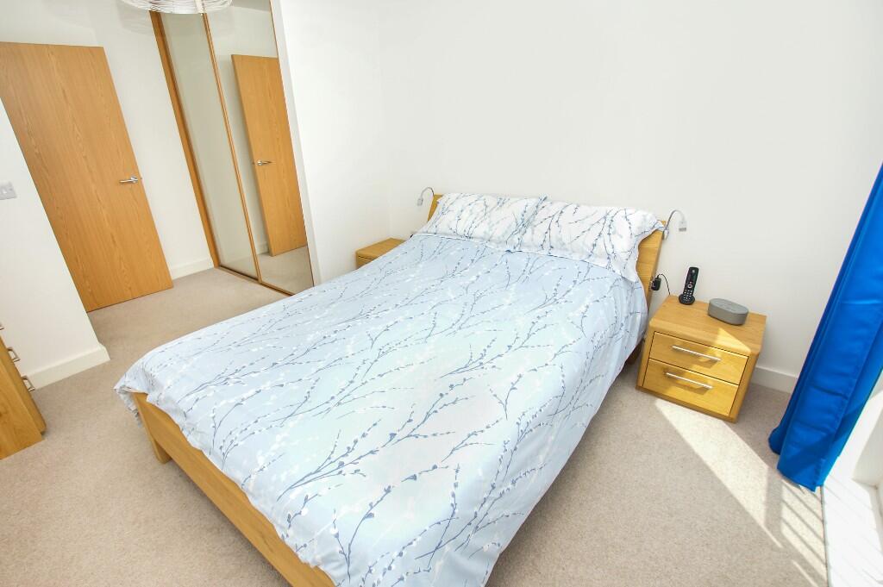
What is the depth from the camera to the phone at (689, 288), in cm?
217.3
